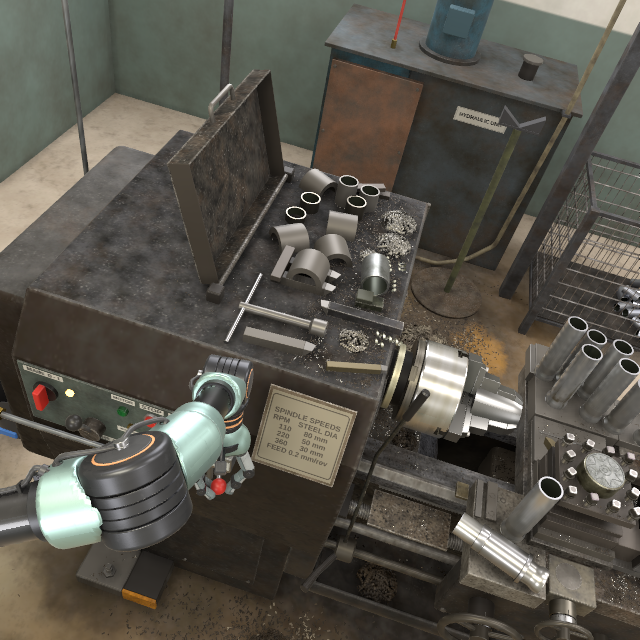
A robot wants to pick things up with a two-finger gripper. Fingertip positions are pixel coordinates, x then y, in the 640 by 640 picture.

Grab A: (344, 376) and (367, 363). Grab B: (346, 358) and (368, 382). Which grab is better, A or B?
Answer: B

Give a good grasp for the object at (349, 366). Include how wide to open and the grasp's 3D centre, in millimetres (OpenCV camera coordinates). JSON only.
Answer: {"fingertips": [[356, 357], [356, 382]], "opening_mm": 61, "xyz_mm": [69, 95, 1143]}

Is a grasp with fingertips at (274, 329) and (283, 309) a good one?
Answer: Yes

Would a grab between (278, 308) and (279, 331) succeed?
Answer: Yes

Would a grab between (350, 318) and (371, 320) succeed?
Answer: No

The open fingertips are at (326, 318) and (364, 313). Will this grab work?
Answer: Yes

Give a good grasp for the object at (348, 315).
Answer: [[366, 333], [375, 311]]

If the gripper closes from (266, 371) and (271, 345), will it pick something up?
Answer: No

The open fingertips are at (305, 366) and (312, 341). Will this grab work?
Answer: No

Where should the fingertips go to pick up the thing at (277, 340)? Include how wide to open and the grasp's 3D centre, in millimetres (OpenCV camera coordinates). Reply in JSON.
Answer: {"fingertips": [[264, 355], [278, 331]], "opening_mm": 68, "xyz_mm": [-94, 45, 1150]}

